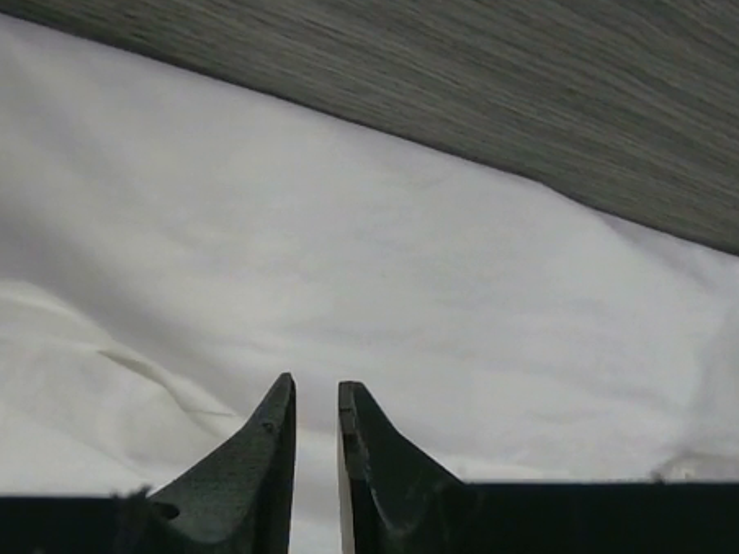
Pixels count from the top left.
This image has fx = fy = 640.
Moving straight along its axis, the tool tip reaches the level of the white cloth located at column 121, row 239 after 0.083 m.
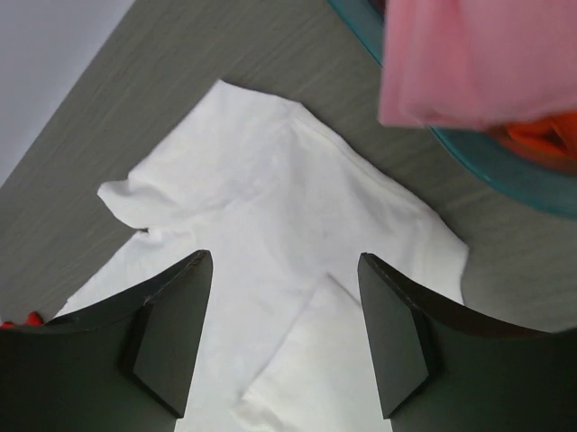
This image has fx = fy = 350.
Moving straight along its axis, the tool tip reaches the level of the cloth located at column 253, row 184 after 0.137 m.
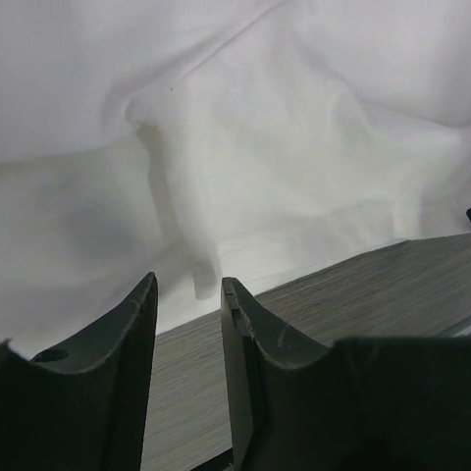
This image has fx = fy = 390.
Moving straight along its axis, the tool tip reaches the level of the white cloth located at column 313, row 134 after 0.052 m.
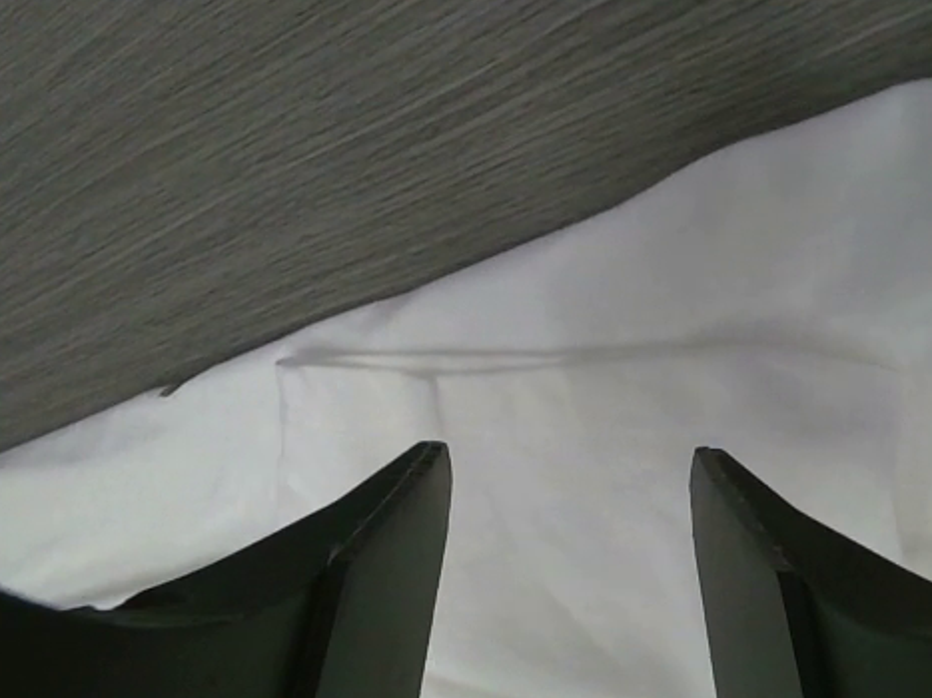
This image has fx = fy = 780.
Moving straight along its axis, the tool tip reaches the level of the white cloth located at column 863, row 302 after 0.050 m.
